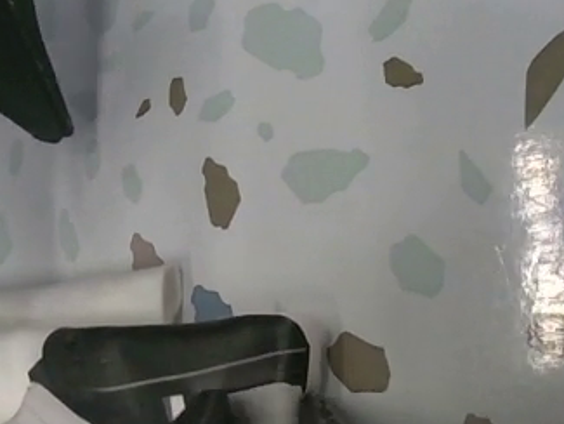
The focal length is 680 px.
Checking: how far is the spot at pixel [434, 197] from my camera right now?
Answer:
14.2 cm
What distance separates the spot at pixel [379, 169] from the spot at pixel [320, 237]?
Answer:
2.0 cm
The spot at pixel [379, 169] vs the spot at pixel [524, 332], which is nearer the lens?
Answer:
the spot at pixel [524, 332]
